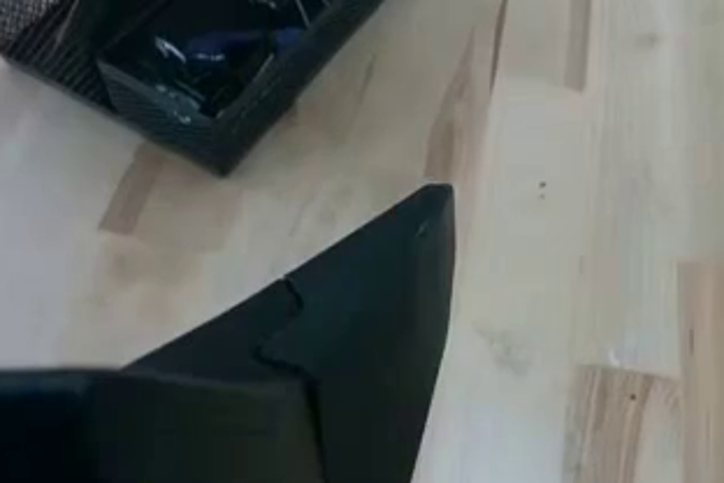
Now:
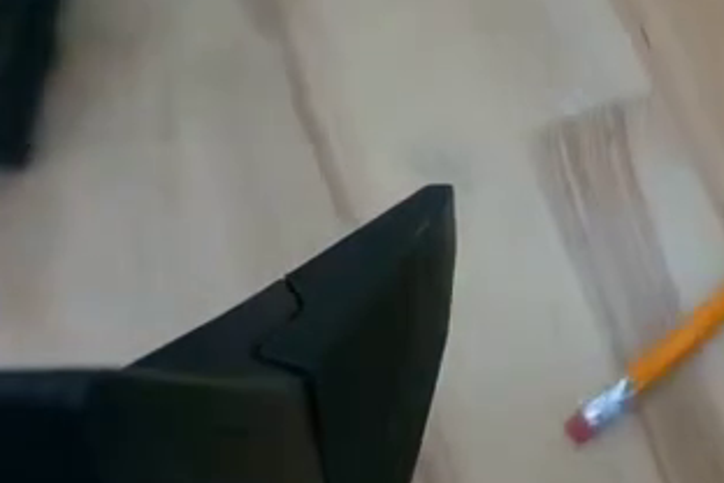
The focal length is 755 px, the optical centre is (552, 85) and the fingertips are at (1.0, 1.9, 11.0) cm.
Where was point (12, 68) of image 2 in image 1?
[261, 106]
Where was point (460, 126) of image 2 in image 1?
[532, 327]
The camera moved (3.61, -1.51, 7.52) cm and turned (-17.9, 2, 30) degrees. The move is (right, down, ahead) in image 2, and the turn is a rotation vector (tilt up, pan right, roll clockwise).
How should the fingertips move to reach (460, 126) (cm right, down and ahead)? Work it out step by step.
Same point in image 1: (532, 327)
Lens distortion: small
With the camera's turn undone = (532, 327) rotated by (17.9, -2, -30) degrees = (567, 79)
Disparity in x = 567 − 460 = 107 px
Pixels from centre = 567 − 552 = 15 px
Depth = (focal length × move right − pixels from centre × move ahead) ÷ disparity = (755 × 3.61 − 15 × 7.52) ÷ 107 = (2725.55 − 112.8) ÷ 107 = 2612.75 ÷ 107 = 24.4 cm
Right of the camera = (x − centre x) × depth ÷ focal length = (460 − 552) × 24.4 ÷ 755 = -3.0 cm
Down from the camera = (y − centre y) × depth ÷ focal length = (126 − 85) × 24.4 ÷ 755 = 1.3 cm
From the fingertips = (right, down, depth) − fingertips = (-3.0, 1.3, 24.4) − (1.0, 1.9, 11.0) = (-4.0, -0.6, 13.4) cm
Is that point where the fingertips would close? no
